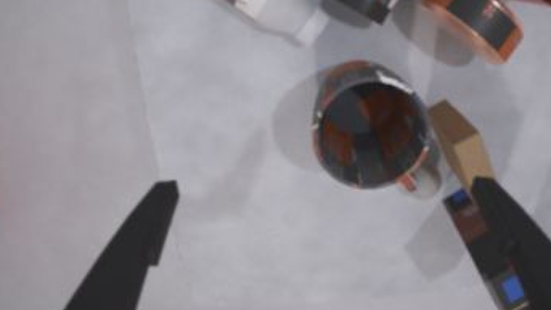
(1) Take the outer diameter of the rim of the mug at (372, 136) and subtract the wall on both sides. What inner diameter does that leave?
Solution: About 7.6 cm.
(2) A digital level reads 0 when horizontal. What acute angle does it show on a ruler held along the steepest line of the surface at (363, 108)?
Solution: About 0°.
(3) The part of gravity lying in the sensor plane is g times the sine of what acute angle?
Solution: About 24°.
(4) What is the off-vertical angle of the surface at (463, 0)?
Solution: About 55°.
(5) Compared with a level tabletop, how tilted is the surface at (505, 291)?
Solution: About 0°.
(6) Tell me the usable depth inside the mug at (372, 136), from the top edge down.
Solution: About 8.8 cm.
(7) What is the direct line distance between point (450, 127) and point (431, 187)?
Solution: About 6.9 cm.
